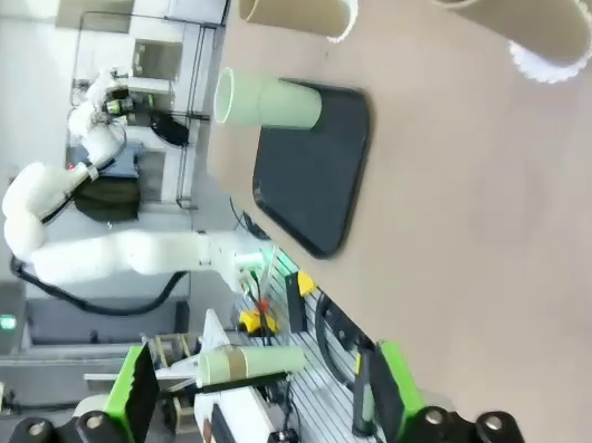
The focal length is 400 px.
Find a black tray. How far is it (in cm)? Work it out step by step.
Location: (309, 169)
Edges: (291, 234), (328, 85)
Apparent size = sqrt((328 - 291)^2 + (234 - 85)^2) = 154 px
Actual size: about 26.3 cm
Depth = focal length * actual size / apparent size = 400 * 26.3 / 154 = 68.3 cm
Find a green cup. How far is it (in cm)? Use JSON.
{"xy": [247, 98], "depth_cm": 56.1}
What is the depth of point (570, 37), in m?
0.213
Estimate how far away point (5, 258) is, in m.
4.154
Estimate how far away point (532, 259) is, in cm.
30.3
